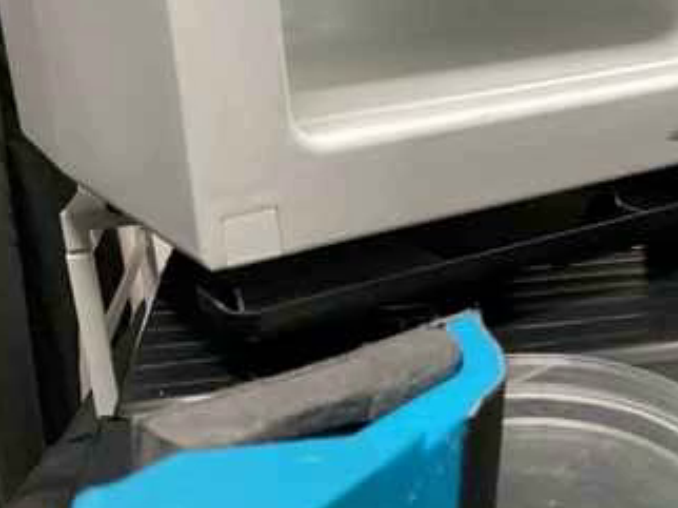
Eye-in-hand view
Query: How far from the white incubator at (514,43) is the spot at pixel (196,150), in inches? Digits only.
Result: 14.9
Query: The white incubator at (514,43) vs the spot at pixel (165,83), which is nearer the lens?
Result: spot at pixel (165,83)
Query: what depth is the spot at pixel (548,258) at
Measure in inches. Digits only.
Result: 13.4
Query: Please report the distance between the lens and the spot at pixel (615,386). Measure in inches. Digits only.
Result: 9.6
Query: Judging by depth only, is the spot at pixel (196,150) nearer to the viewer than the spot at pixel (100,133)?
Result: yes
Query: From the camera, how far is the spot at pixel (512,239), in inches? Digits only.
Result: 13.6
